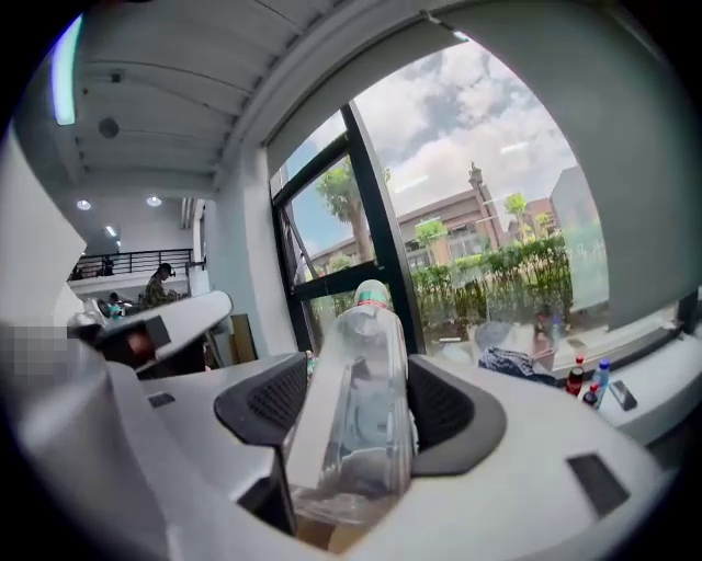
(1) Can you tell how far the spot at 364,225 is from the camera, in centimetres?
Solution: 88.4 cm
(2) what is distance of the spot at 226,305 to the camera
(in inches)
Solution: 4.7 in
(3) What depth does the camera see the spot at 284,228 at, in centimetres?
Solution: 129.0 cm
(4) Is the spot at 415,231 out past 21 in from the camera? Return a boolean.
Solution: True
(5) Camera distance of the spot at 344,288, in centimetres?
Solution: 93.7 cm
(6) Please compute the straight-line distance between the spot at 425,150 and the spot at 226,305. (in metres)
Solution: 0.881 m
